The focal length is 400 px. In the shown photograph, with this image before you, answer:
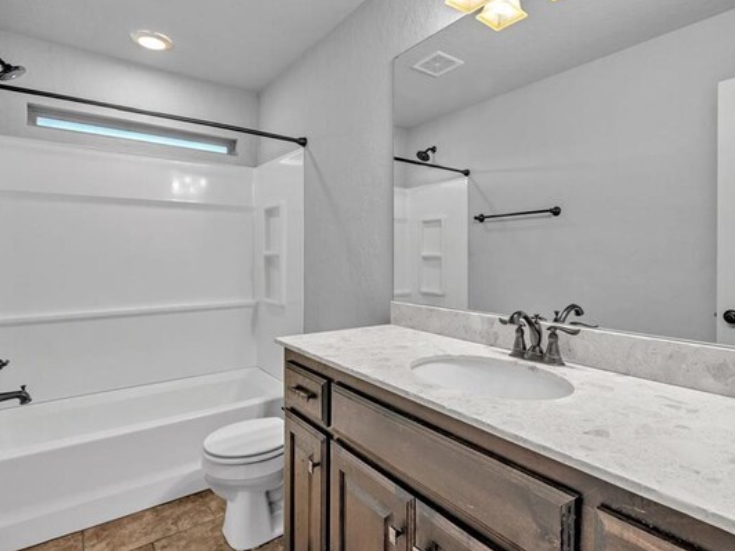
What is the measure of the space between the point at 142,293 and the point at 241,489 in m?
1.60

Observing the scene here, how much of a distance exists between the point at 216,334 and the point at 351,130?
1.87 metres

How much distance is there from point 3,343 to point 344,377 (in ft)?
7.74

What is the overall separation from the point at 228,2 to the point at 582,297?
2138mm

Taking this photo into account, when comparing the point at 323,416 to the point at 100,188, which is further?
the point at 100,188

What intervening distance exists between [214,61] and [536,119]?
2.23 m

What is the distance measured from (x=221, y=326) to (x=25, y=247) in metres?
1.27

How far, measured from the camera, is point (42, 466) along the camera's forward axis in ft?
6.21

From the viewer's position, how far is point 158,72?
9.13 ft

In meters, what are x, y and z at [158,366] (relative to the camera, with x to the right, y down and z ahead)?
(-1.46, 0.63, 2.83)

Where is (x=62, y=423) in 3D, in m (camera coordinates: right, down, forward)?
(-1.84, 0.89, 2.46)

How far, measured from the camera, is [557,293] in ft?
4.20

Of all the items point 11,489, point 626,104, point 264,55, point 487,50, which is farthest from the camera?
point 264,55

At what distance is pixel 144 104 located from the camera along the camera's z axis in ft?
8.98

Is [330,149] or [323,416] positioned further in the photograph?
[330,149]

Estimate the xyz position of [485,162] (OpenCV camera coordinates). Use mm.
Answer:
(443, -425, 1509)

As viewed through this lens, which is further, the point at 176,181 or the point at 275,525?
the point at 176,181

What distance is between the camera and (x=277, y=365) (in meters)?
2.86

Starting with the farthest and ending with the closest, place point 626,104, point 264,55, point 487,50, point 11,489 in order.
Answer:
point 264,55, point 11,489, point 487,50, point 626,104

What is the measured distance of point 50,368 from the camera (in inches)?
98.1

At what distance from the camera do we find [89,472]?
1996mm

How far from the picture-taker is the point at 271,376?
9.66 ft

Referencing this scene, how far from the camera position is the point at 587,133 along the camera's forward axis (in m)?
1.21
